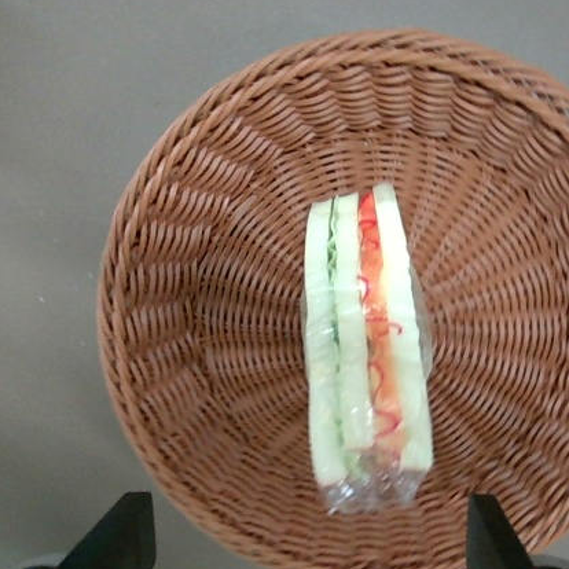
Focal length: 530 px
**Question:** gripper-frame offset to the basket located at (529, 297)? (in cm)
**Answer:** Right by 11.2 cm, up by 4.8 cm, forward by 14.7 cm

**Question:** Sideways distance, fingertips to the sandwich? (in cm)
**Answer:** Right by 1.8 cm

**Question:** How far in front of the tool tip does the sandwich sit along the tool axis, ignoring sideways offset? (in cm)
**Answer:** Approximately 6.6 cm

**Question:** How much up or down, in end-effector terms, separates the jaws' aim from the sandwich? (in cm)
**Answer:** Up by 3.4 cm

